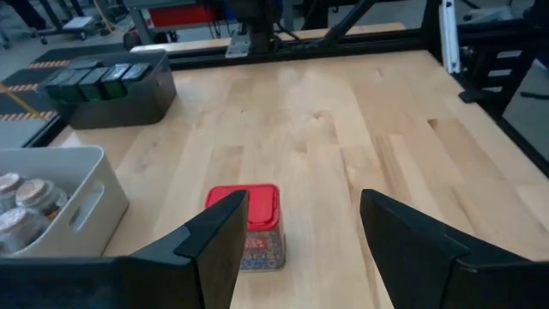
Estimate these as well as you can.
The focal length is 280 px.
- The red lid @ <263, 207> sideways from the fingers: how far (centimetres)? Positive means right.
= -2.2
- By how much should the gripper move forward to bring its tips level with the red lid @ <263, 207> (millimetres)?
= 108
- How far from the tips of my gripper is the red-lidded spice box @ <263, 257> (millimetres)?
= 169
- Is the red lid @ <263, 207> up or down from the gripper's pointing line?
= down
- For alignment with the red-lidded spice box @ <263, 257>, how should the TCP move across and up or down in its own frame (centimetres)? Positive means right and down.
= (-2.3, 12.2)
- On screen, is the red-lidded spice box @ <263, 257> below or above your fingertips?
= below
